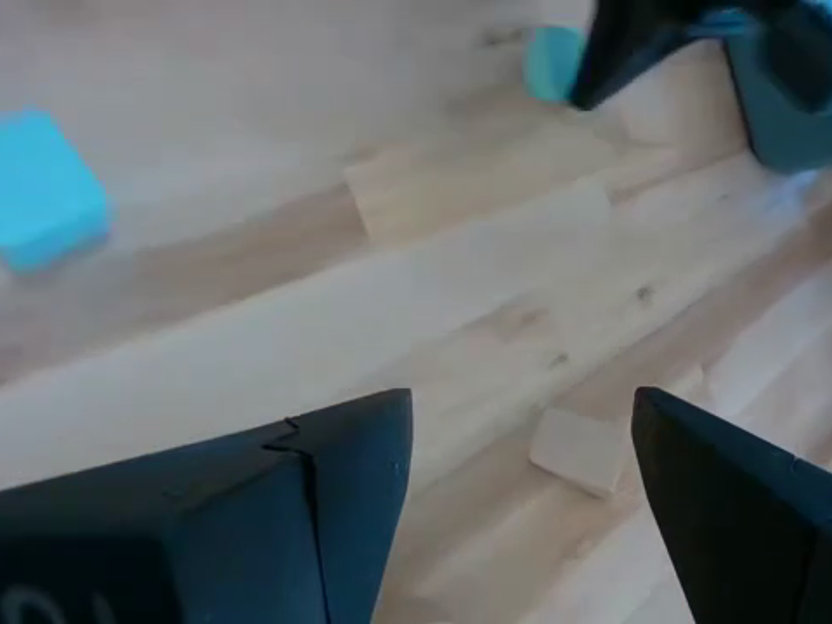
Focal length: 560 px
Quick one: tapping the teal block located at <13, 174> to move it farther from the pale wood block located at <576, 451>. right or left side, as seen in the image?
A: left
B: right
B: right

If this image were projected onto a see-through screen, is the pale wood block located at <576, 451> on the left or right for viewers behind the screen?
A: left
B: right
A: left

